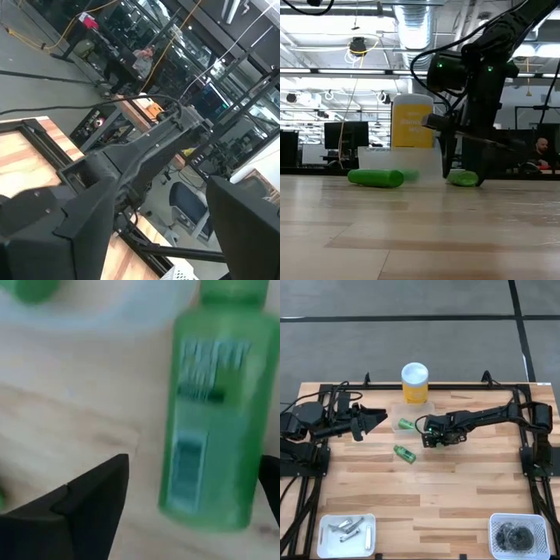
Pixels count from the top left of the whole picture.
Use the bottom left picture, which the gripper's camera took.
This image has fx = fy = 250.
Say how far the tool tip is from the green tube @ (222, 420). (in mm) 34
